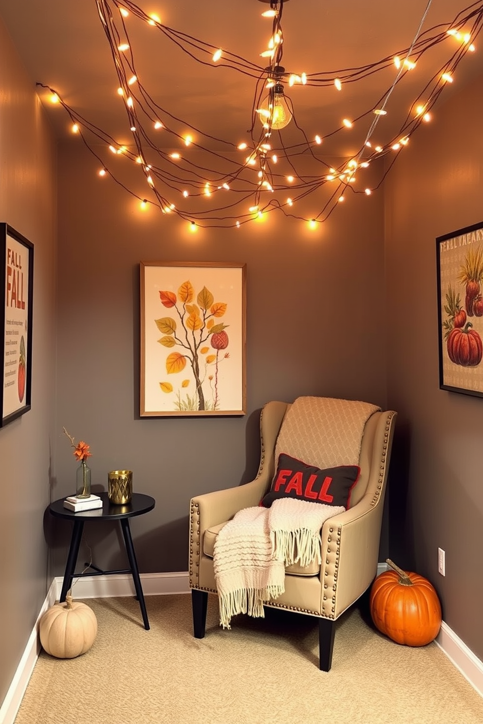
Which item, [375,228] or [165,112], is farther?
[375,228]

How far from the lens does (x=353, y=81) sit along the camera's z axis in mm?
2635

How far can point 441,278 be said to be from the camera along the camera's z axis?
2908mm

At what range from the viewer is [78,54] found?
245 cm

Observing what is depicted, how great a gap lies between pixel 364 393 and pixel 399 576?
110 centimetres

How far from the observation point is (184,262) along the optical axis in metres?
3.55

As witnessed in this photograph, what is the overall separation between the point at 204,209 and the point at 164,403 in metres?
1.12

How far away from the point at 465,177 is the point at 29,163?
6.11ft

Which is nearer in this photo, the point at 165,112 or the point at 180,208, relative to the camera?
the point at 165,112

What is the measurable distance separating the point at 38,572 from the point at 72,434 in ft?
2.57

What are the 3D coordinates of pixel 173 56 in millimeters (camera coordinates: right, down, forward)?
(-262, -1182, 2443)

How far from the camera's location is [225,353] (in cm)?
358

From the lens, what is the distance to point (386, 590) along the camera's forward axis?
9.64ft

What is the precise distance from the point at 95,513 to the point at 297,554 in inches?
38.8

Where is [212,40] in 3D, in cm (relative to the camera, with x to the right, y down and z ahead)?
(-11, -119, 234)

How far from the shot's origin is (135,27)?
7.34ft

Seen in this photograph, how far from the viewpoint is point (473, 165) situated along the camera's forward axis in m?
2.63

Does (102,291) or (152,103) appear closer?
(152,103)

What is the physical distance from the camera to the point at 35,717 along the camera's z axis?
91.5 inches

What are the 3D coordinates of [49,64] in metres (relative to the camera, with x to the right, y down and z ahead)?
(-0.77, -1.20, 2.55)

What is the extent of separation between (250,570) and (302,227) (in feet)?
6.39
